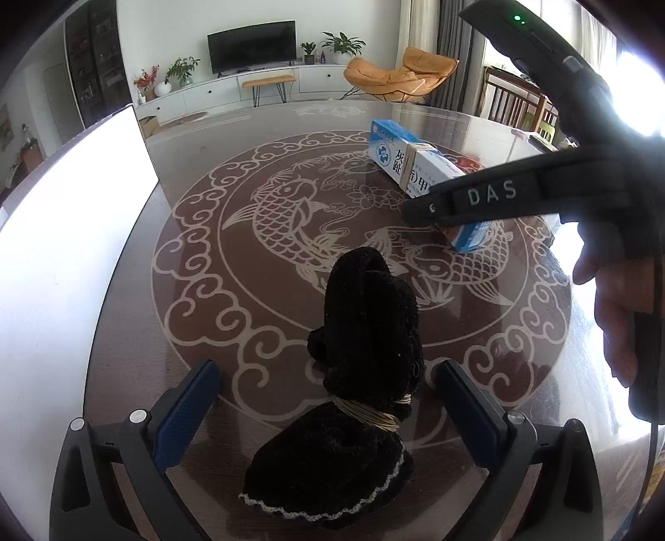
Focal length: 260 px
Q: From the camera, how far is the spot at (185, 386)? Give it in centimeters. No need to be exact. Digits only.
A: 8
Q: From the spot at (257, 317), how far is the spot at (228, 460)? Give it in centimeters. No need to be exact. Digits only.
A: 8
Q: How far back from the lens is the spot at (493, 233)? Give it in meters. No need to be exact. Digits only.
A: 0.18
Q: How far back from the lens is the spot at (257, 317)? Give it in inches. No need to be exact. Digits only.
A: 5
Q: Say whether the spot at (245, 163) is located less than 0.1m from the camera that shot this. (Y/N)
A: N.
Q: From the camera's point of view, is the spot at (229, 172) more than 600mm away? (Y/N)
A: N.
